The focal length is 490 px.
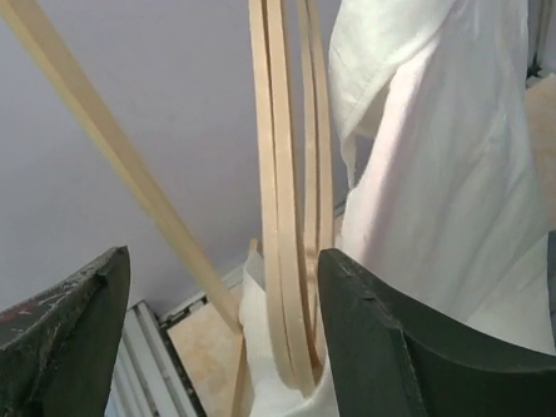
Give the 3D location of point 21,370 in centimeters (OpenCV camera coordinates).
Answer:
(-3.6, 2.3, 6.6)

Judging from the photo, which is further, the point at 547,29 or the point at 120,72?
the point at 547,29

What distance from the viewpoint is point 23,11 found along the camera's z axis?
290 millimetres

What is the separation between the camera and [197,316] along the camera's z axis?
0.670 m

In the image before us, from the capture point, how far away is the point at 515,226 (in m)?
0.373

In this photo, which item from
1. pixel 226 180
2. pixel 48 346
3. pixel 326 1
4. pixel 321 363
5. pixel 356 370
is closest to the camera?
pixel 48 346

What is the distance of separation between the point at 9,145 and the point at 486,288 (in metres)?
0.456

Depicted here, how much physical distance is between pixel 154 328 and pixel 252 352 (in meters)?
0.167

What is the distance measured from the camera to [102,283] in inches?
4.44

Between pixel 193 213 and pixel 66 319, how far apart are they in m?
0.556

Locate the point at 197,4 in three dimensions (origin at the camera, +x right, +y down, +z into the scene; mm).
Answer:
(-81, -205, 480)

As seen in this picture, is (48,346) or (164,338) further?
(164,338)

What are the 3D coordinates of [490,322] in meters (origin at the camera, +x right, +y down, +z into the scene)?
(0.171, 0.092, 0.414)

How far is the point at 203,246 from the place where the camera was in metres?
0.682

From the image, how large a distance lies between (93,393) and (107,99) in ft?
1.430

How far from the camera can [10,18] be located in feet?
0.938

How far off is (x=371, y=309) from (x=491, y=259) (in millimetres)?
306

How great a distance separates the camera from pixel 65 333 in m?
0.085

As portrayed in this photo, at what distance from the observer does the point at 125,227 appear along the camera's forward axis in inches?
23.63

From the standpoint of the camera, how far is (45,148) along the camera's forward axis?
0.488m

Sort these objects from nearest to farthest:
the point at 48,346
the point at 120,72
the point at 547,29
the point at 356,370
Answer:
the point at 48,346, the point at 356,370, the point at 120,72, the point at 547,29

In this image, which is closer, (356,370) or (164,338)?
(356,370)

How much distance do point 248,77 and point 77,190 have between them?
235 mm
